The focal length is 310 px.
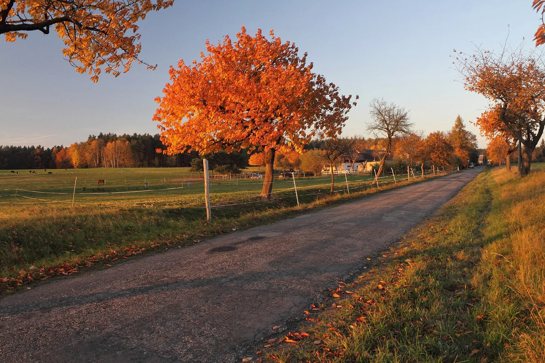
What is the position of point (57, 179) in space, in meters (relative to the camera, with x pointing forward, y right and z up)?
(58.01, -40.19, 0.32)

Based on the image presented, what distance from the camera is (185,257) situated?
6712 millimetres

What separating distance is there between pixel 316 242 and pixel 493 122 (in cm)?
2218

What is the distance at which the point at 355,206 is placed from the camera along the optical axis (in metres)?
14.8

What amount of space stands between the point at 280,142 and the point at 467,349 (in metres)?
12.9

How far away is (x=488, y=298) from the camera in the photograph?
3.99 metres

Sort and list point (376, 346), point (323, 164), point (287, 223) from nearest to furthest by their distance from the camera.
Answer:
point (376, 346) → point (287, 223) → point (323, 164)

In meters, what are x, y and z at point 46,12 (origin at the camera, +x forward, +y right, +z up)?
(6.53, -4.76, 3.56)

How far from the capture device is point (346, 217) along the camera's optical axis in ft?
38.1

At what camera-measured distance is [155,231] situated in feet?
32.0

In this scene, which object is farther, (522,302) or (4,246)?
(4,246)

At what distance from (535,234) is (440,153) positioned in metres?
43.2

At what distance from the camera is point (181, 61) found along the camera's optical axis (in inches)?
560

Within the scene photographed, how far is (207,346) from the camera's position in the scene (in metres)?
3.30

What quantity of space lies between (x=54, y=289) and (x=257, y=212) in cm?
814

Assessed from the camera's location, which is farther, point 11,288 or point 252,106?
point 252,106

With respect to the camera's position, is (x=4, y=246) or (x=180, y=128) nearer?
(x=4, y=246)

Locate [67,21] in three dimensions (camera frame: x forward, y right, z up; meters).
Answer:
(6.46, -4.26, 3.34)

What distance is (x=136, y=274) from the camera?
5611 millimetres

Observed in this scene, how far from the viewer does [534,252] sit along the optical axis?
17.1ft

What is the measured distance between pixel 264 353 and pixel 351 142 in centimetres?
2361

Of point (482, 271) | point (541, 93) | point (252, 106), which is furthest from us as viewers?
point (541, 93)

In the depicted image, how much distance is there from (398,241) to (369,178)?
4568cm
